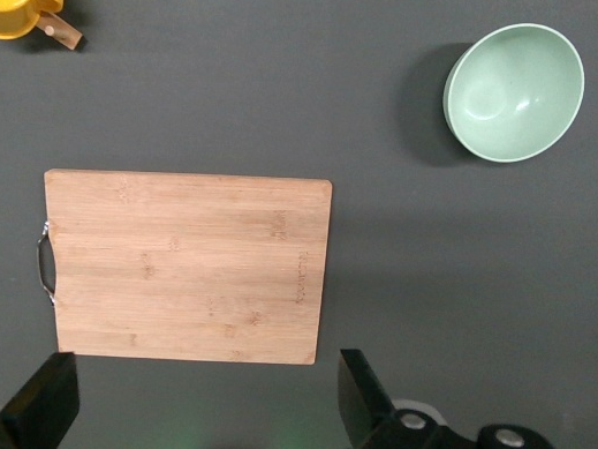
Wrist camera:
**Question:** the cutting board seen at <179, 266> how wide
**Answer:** approx. 32.3 cm

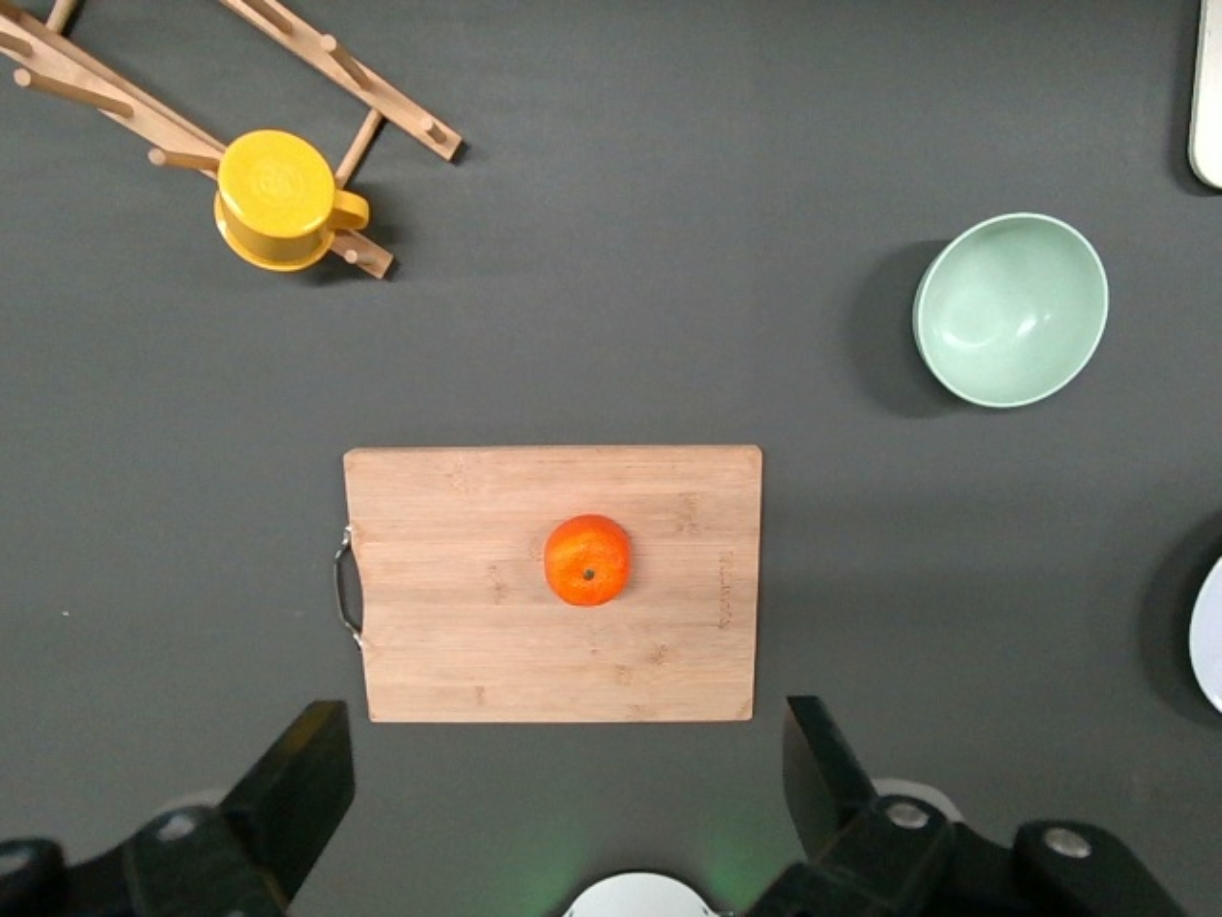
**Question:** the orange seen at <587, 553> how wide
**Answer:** approx. 6.4 cm

